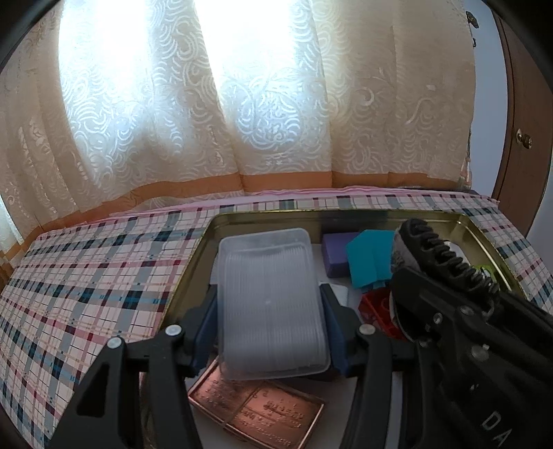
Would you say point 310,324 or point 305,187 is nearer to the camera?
point 310,324

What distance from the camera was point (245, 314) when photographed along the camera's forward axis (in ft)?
0.330

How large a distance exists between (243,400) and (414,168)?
1.342ft

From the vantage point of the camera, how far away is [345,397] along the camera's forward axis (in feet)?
0.333

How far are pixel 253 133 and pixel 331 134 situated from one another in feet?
0.378

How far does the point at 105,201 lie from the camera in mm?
308

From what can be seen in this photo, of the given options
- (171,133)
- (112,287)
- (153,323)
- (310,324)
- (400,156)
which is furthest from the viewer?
(400,156)

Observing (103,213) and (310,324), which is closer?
(310,324)

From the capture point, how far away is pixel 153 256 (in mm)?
232

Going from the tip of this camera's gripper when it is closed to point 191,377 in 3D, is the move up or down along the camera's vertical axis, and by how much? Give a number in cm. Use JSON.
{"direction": "down", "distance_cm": 2.1}

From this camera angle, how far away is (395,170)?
12.11 inches

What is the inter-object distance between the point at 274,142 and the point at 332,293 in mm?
237

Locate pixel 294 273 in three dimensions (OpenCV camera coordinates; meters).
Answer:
(0.013, 0.020, 0.112)

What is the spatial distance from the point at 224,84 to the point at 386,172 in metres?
0.291

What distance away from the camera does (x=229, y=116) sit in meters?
0.256

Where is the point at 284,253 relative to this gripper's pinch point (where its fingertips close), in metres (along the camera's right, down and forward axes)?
(0.008, -0.025, -0.011)

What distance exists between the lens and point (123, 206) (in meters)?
0.323

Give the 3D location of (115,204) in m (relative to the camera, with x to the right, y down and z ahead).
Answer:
(-0.291, -0.059, 0.316)

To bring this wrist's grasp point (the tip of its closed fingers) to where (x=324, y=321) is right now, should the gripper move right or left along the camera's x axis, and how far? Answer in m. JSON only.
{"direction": "right", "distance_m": 0.027}

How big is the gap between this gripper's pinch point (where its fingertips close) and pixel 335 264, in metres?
0.070

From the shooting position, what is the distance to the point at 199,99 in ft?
0.731

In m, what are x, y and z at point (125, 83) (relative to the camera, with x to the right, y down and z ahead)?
(-0.235, -0.249, 0.213)

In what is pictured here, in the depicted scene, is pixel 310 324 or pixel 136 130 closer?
pixel 310 324

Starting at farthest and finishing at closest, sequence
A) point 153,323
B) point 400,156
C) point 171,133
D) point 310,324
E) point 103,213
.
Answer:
point 103,213
point 400,156
point 171,133
point 153,323
point 310,324

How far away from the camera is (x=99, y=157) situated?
252mm

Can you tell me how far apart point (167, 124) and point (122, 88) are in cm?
12.7

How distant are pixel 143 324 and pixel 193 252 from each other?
0.091 metres
